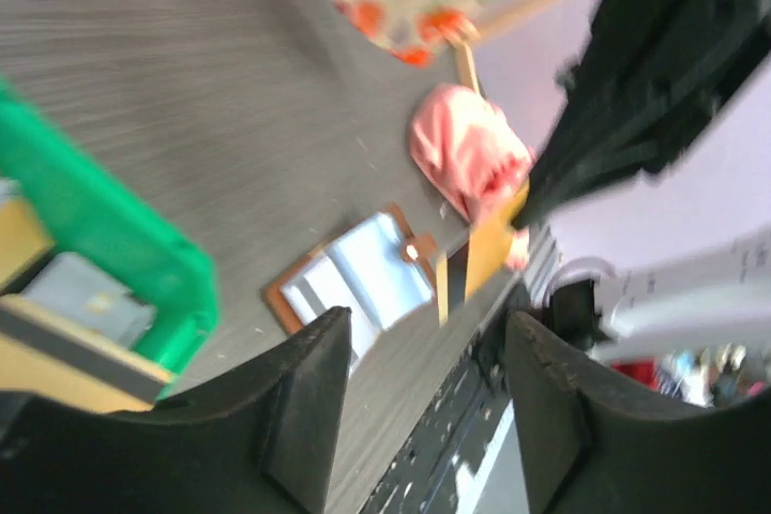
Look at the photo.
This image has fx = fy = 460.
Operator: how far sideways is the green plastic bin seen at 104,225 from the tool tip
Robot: 15.8 centimeters left
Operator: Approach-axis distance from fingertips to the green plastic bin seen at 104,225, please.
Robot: Approx. 7.4 centimeters
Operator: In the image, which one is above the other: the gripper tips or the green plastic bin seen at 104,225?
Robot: The green plastic bin seen at 104,225
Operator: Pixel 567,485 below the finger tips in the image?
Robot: Yes
